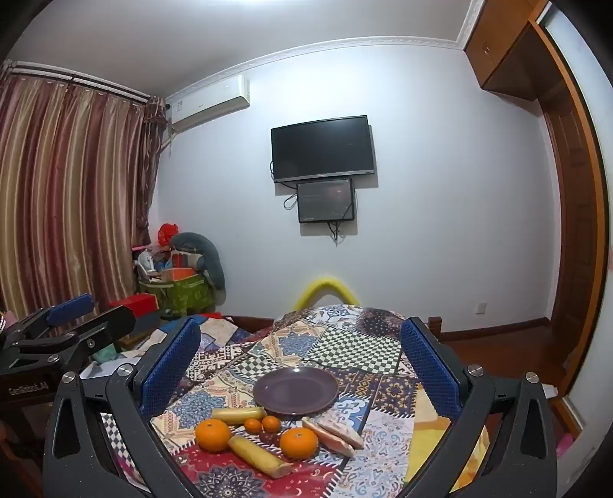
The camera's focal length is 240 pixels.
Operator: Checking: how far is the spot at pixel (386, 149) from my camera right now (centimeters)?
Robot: It's 146.1 cm away.
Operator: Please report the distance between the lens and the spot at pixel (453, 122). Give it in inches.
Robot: About 50.0 in from the camera.
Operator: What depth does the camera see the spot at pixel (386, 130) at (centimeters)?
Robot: Around 143.7 cm.
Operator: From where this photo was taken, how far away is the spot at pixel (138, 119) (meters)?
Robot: Depth: 1.648 m.
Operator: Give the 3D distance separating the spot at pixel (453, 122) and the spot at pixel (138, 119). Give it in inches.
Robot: Looks like 109.1 in.
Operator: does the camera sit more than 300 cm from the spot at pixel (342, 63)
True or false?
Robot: False
